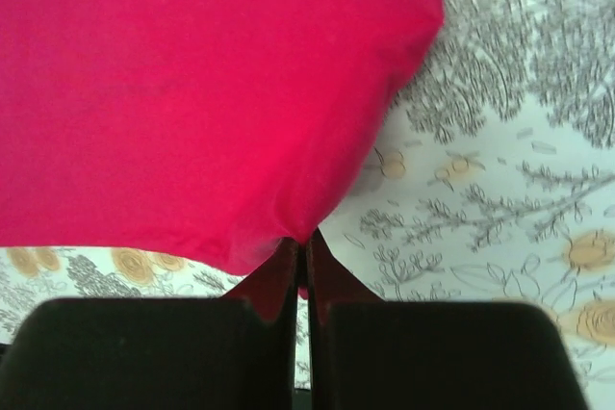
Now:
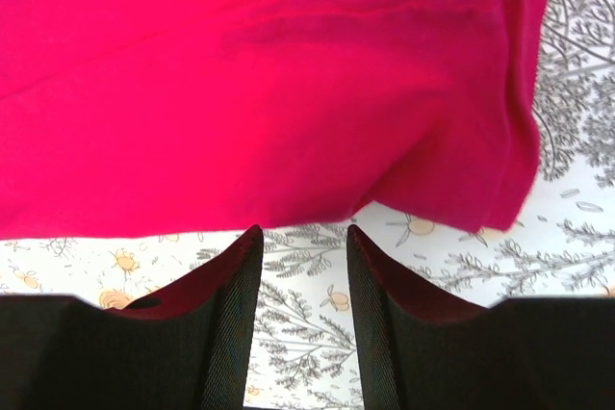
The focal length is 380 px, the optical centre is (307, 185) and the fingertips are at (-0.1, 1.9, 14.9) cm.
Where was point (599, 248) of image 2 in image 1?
[557, 193]
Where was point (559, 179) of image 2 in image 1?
[513, 119]
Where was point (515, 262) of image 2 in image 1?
[480, 208]
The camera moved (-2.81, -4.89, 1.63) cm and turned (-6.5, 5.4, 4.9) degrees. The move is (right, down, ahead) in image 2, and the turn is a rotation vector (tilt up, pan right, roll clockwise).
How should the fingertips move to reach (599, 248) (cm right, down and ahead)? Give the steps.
In image 1: (557, 193)
Lens distortion: small
With the camera's turn undone = (557, 193) rotated by (6.5, -5.4, -4.9) degrees = (508, 132)
Shift in y = 132 - 248 = -116 px
Pixels from centre = 132 - 185 = -53 px
Depth = (focal length * move down - pixels from centre * move ahead) / shift = (380 * (-4.89) - (-53) * 1.63) / (-116) = (-1858.2 - (-86.39)) / (-116) = -1771.81 / (-116) = 15.3 cm
Right of the camera ≈ 11.9 cm
Down from the camera ≈ 2.6 cm
From the fingertips = (right, down, depth) - fingertips = (11.9, 2.6, 15.3) - (-0.1, 1.9, 14.9) = (12.0, 0.7, 0.4) cm
Between the fingers? no
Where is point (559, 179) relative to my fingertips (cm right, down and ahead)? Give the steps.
In image 1: (513, 119)
Lens distortion: small
With the camera's turn undone = (513, 119) rotated by (6.5, -5.4, -4.9) degrees = (466, 62)
Shift in y = 62 - 179 = -117 px
Pixels from centre = 62 - 185 = -123 px
Depth = (focal length * move down - pixels from centre * move ahead) / shift = (380 * (-4.89) - (-123) * 1.63) / (-117) = (-1858.2 - (-200.49)) / (-117) = -1657.71 / (-117) = 14.2 cm
Right of the camera ≈ 9.6 cm
Down from the camera ≈ -0.2 cm
From the fingertips = (right, down, depth) - fingertips = (9.6, -0.2, 14.2) - (-0.1, 1.9, 14.9) = (9.7, -2.1, -0.7) cm
Between the fingers? no
